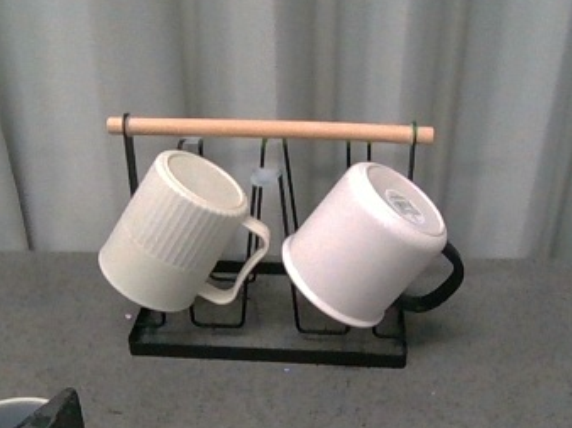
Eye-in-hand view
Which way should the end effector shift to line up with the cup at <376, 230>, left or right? right
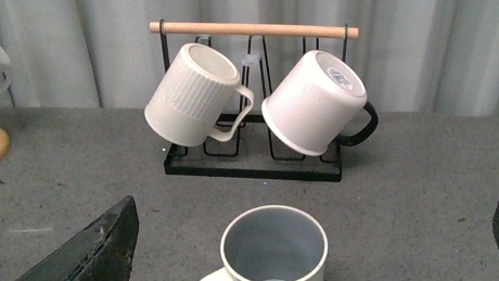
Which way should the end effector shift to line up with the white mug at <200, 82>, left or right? left
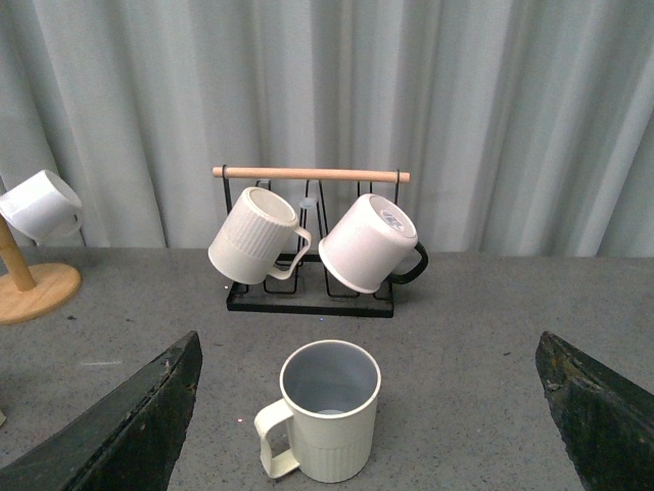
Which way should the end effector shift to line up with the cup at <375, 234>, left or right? right
